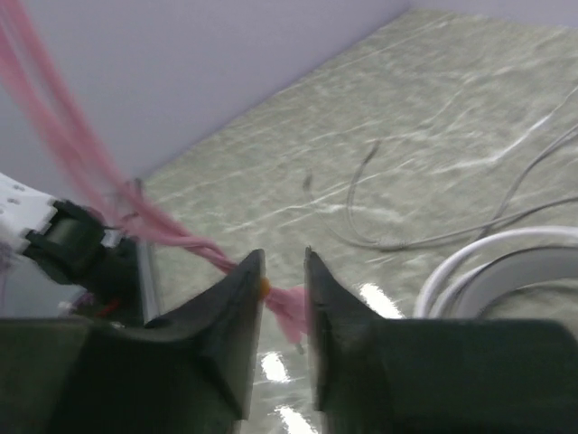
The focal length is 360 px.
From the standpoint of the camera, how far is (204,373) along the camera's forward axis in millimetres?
65

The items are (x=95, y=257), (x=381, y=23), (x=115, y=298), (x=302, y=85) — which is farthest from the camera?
(x=381, y=23)

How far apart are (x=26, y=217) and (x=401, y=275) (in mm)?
424

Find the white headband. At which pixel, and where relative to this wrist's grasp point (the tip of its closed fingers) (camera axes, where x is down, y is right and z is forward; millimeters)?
(506, 258), offset (16, 175, 135)

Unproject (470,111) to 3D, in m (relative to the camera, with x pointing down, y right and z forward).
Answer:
(-0.142, 0.240, 0.484)

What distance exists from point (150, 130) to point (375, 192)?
49.2 cm

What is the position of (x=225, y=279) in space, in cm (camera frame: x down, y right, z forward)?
(2.0, -2.2, 11.0)

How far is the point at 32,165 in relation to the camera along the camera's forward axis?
661mm

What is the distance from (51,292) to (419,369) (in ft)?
2.360

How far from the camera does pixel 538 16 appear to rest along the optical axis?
55.3cm

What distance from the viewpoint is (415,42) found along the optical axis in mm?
671

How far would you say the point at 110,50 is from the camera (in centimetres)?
61.6

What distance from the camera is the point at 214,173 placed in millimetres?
643

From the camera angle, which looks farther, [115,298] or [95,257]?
[115,298]

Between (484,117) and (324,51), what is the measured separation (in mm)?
423

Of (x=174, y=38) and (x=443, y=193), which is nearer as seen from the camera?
(x=443, y=193)

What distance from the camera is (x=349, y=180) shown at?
1.606 ft

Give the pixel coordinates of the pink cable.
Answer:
(291, 306)

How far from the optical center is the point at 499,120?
45.0cm
